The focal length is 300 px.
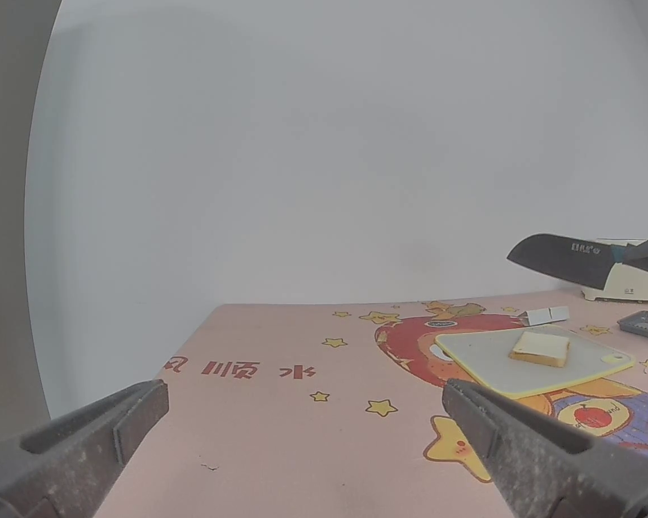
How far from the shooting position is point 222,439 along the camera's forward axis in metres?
0.214

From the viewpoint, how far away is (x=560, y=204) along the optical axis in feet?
2.525

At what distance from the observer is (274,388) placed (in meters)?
0.306

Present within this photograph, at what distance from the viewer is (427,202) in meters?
0.703

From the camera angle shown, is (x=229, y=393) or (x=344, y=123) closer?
(x=229, y=393)

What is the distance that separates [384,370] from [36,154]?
96.3 centimetres

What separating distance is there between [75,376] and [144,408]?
85.3cm

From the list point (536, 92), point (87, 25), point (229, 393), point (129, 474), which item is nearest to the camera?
point (129, 474)

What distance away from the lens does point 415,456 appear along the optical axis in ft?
0.665

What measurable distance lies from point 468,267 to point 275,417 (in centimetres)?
64.7

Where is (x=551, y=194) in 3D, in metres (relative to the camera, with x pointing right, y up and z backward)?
(0.694, 0.185, -0.761)

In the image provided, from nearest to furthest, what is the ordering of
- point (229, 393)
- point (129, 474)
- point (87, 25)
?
point (129, 474), point (229, 393), point (87, 25)

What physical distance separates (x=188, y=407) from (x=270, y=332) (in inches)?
9.43

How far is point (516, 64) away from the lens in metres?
0.708

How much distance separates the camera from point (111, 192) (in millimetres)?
590

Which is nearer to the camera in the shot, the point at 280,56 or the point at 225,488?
the point at 225,488

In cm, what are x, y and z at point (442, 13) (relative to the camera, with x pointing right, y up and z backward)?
(36.7, 70.7, -66.6)

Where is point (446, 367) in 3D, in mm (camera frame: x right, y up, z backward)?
(159, -140, -359)

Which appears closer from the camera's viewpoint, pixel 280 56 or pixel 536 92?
pixel 280 56

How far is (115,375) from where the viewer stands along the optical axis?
24.55 inches

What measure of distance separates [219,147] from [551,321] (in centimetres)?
79.1

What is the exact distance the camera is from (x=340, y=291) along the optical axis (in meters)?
0.688

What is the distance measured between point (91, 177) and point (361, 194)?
2.205 ft
